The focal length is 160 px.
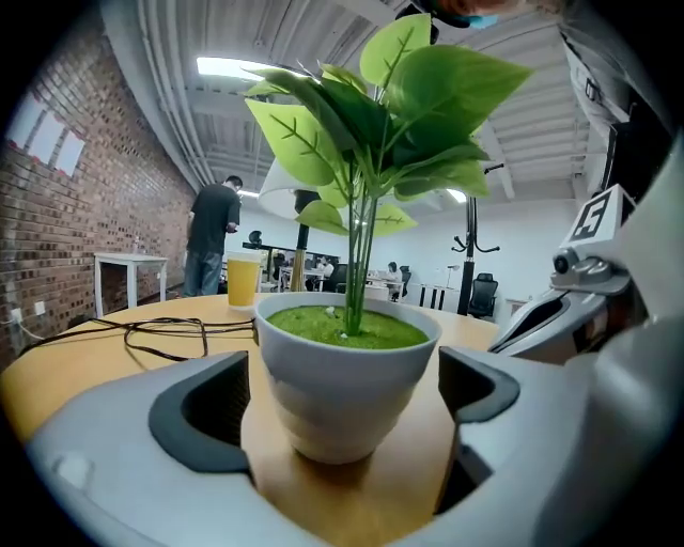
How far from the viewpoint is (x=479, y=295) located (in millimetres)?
2839

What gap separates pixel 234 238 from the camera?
410.8 centimetres

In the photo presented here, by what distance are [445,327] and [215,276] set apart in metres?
1.792

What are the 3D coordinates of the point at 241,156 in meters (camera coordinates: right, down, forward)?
(-2.256, -2.458, 2.618)

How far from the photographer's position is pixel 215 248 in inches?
49.82

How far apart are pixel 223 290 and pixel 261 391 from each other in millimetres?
2077

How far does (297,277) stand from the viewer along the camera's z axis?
0.233 metres

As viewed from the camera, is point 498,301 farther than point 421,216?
No

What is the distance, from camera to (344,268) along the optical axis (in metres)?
2.996

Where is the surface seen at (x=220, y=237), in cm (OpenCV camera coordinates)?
(-120.7, -33.4, 129.1)

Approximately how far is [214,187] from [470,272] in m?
2.085

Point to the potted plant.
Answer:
(344, 374)

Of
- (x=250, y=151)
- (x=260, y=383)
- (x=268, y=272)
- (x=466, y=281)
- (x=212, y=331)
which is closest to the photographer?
(x=260, y=383)

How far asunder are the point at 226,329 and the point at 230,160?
3.910 meters

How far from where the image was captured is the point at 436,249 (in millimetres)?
3938

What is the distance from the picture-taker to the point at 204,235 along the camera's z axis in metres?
1.194

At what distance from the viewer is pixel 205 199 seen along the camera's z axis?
3.741ft

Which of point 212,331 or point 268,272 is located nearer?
point 212,331
